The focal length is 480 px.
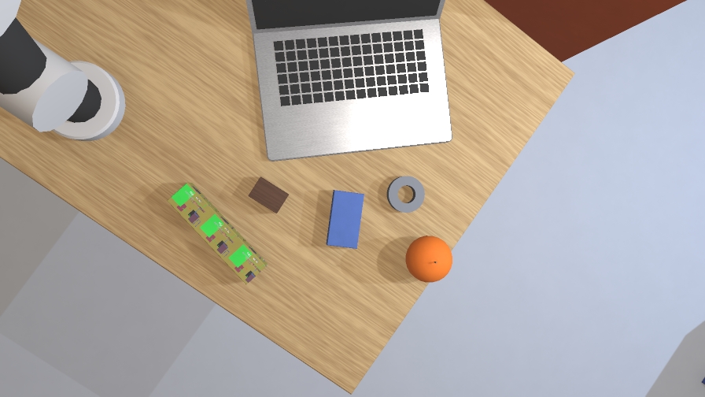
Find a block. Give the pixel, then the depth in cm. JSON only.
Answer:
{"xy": [268, 194], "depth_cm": 82.1}

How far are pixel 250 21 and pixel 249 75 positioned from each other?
8.8cm

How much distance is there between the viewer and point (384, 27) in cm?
85.3

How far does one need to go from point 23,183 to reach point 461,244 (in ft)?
4.381

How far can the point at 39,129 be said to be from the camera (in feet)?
2.068

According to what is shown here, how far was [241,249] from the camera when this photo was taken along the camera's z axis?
2.647 feet

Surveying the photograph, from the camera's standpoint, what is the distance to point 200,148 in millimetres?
833

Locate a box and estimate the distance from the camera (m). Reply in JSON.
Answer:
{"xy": [217, 232], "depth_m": 0.802}

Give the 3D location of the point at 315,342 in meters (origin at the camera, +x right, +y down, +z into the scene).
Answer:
(-0.066, 0.255, 0.860)

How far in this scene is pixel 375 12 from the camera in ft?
2.713

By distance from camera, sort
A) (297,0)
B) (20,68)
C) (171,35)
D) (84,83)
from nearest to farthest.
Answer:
(20,68), (84,83), (297,0), (171,35)

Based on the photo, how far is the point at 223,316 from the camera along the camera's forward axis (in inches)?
58.44

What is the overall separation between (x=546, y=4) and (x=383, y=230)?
533 millimetres

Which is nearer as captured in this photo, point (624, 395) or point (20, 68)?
point (20, 68)

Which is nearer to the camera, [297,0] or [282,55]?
[297,0]

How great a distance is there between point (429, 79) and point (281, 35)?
270mm

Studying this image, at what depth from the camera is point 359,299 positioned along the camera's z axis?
868 millimetres

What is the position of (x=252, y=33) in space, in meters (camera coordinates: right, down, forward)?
(-0.170, -0.281, 0.828)

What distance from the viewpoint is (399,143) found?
0.859 meters
